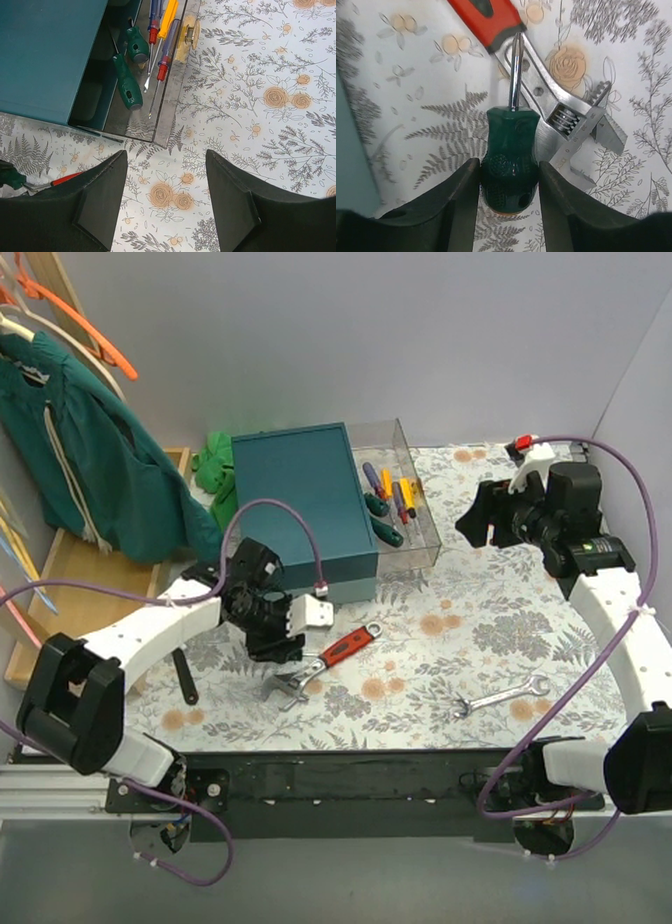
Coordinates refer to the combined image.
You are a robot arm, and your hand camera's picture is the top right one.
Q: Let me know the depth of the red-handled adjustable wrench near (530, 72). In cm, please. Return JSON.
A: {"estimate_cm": 17.8}
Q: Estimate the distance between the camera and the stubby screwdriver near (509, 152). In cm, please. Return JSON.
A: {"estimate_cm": 13.6}
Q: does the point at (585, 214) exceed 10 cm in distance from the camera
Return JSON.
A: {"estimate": false}
